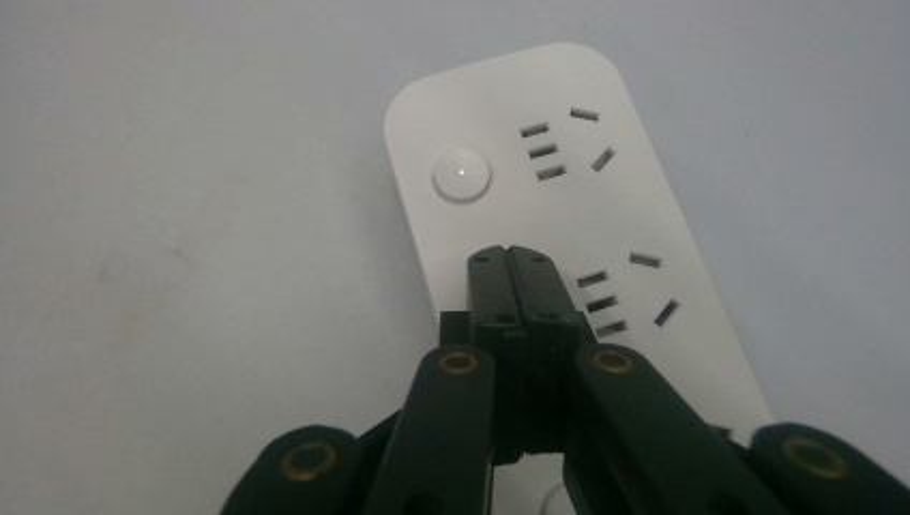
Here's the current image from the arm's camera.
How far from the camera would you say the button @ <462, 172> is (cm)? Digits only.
11.8
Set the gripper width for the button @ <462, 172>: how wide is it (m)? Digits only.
0.014
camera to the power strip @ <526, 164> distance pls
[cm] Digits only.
11.9
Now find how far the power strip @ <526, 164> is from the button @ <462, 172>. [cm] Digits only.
1.7
